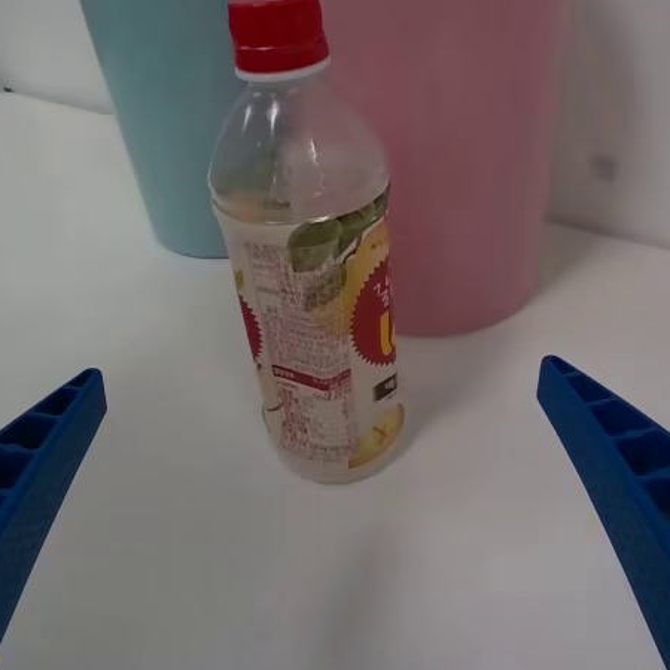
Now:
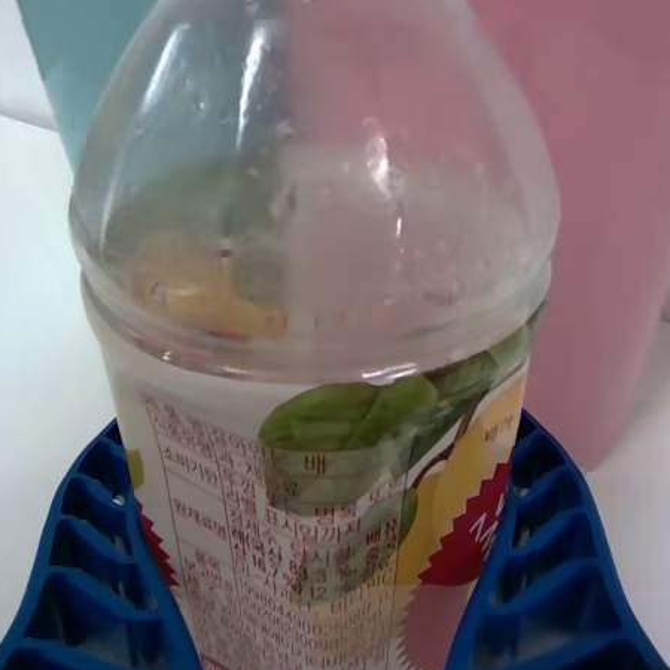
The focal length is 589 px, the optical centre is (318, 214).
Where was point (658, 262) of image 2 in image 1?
[518, 152]
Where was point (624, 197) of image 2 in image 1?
[479, 102]
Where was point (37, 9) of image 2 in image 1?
[93, 0]
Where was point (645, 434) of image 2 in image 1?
[541, 296]
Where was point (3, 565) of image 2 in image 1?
hidden
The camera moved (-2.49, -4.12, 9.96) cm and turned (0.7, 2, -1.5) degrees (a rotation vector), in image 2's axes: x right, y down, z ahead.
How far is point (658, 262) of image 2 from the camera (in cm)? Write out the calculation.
Match in image 1: (518, 152)
Lens distortion: small
Without the rotation = (518, 152) rotated by (-0.7, -2, 1.5) degrees = (497, 165)
Parallax in x = 497 - 658 = -161 px
Pixels from centre = 497 - 318 = 179 px
Depth = (focal length * move right - pixels from centre * move ahead) / parallax = (589 * (-2.49) - 179 * 9.96) / (-161) = (-1466.61 - 1782.84) / (-161) = -3249.45 / (-161) = 20.2 cm
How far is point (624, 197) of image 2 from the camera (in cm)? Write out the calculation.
Match in image 1: (479, 102)
Lens distortion: small
Without the rotation = (479, 102) rotated by (-0.7, -2, 1.5) degrees = (460, 114)
Parallax in x = 460 - 624 = -164 px
Pixels from centre = 460 - 318 = 142 px
Depth = (focal length * move right - pixels from centre * move ahead) / parallax = (589 * (-2.49) - 142 * 9.96) / (-164) = (-1466.61 - 1414.32) / (-164) = -2880.93 / (-164) = 17.6 cm
